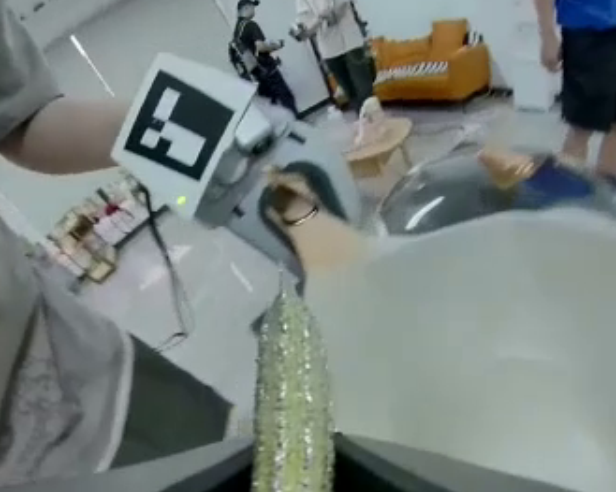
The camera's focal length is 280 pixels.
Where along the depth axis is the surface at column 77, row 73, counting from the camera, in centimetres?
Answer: 277.0 cm
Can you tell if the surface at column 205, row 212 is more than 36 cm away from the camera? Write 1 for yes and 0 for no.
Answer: 0
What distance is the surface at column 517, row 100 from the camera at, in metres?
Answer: 2.190 m
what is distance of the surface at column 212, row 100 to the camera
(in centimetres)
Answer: 16.8 cm
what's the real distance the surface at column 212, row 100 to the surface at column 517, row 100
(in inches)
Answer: 121.7 in
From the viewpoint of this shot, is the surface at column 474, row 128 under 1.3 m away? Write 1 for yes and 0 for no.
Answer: 0
